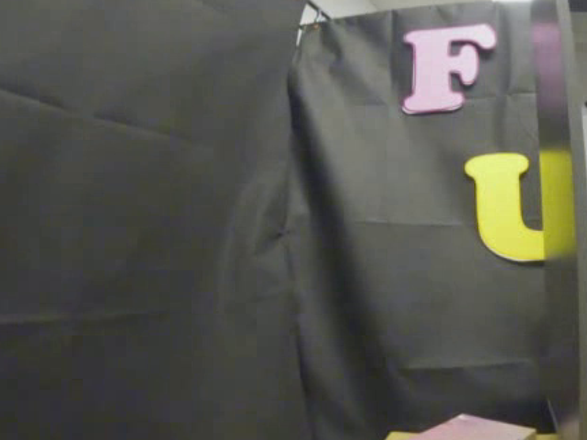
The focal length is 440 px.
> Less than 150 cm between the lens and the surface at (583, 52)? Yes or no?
Yes.
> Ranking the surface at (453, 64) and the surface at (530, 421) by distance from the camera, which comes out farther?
The surface at (453, 64).
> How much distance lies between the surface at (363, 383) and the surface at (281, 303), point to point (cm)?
31.5 cm.
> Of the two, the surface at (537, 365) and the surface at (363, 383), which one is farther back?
The surface at (363, 383).
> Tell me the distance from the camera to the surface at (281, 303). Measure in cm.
114.6 cm.
